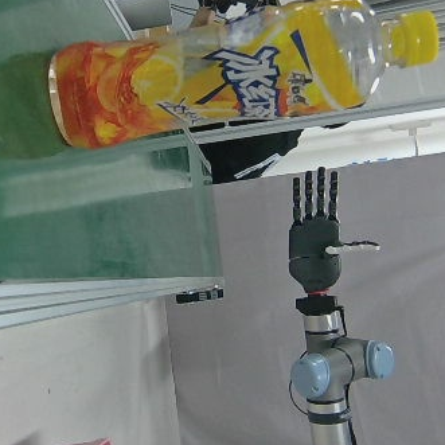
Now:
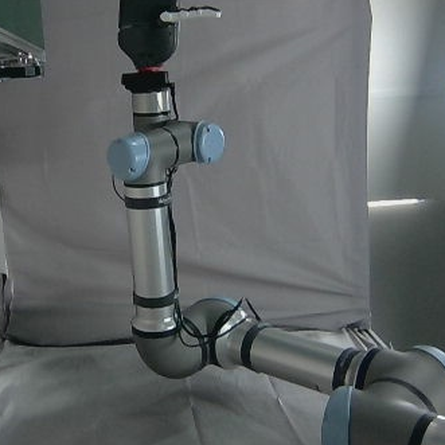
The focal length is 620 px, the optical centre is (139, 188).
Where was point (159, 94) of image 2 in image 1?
[329, 316]
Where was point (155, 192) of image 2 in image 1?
[336, 408]
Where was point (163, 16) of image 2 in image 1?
[328, 250]
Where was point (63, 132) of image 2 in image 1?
[233, 340]
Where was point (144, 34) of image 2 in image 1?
[312, 264]
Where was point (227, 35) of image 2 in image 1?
[378, 251]
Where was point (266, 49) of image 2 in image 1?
[417, 261]
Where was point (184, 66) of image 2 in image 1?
[343, 282]
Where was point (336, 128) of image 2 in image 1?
out of view
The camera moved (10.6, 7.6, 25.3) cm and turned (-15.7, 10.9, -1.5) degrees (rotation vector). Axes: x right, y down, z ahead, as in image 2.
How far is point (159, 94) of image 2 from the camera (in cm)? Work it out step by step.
Match in image 1: (329, 316)
Lens distortion: small
Without the rotation = (329, 316) rotated by (15.7, -10.9, 1.5) degrees = (202, 145)
Shift in y = 145 - 94 = 51 px
Pixels from centre = 145 - 188 = -43 px
Depth = (focal length * move down - pixels from centre * move ahead) / shift = (620 * 7.6 - (-43) * 25.3) / 51 = (4712 - (-1087.9)) / 51 = 5799.9 / 51 = 113.7 cm
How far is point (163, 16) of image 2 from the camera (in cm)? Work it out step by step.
Match in image 1: (328, 250)
Lens distortion: small
Without the rotation = (328, 250) rotated by (15.7, -10.9, 1.5) degrees = (206, 82)
Shift in y = 82 - 16 = 66 px
Pixels from centre = 82 - 188 = -106 px
Depth = (focal length * move down - pixels from centre * move ahead) / shift = (620 * 7.6 - (-106) * 25.3) / 66 = (4712 - (-2681.8)) / 66 = 7393.8 / 66 = 112.0 cm
